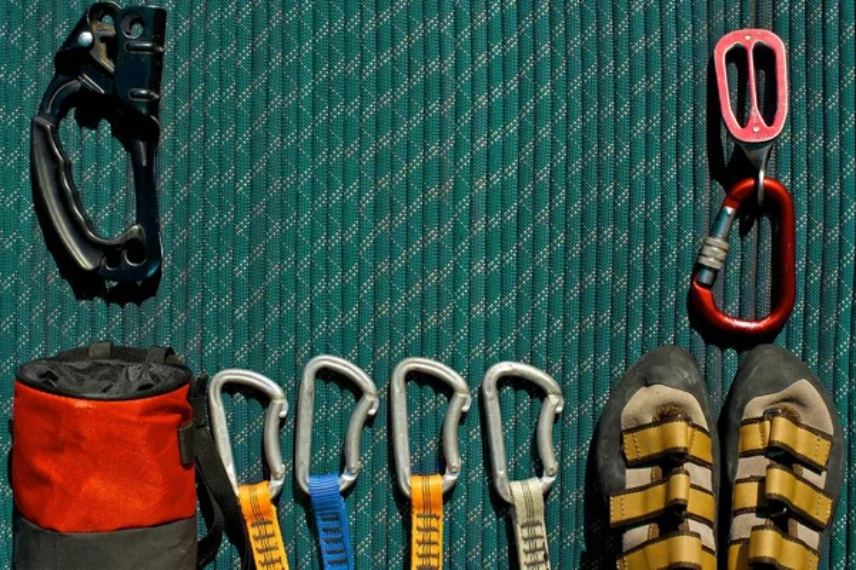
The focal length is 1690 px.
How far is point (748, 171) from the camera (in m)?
1.194
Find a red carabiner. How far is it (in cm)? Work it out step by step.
Location: (719, 255)
Edge pixels: (735, 339), (765, 178)
Span in the image = √((765 − 735)² + (339 − 178)²) = 164 px
Real span ≈ 11.4 cm
Distance from the camera = focal length × real span ÷ span in the image = 1690 × 11.4 ÷ 164 = 117.5 cm
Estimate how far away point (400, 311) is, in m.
1.208
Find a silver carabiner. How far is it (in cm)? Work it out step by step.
Location: (353, 426)
Edge pixels: (308, 493), (343, 359)
Span in the image = √((343 − 308)² + (493 − 359)²) = 138 px
Real span ≈ 9.8 cm
Distance from the camera = focal length × real span ÷ span in the image = 1690 × 9.8 ÷ 138 = 120.0 cm
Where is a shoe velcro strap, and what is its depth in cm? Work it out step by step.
Location: (662, 500)
Edge pixels: (609, 508), (712, 495)
Span in the image = √((712 − 609)² + (508 − 495)²) = 104 px
Real span ≈ 7.2 cm
Distance from the camera = focal length × real span ÷ span in the image = 1690 × 7.2 ÷ 104 = 117.0 cm
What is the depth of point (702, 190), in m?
1.195
